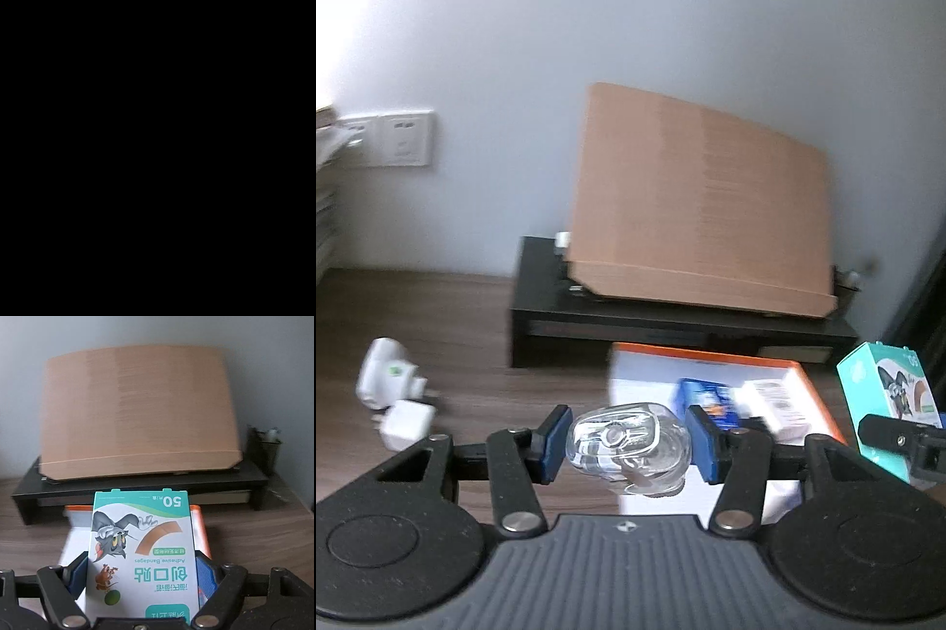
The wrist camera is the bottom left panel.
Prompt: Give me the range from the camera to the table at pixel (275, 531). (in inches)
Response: 15.2 in.

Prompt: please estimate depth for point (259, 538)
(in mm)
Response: 373 mm.

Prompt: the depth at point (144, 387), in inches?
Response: 16.8 in.

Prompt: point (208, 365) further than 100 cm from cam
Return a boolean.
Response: False

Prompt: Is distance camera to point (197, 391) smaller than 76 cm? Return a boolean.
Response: True

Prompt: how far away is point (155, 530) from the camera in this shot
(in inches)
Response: 5.2 in.

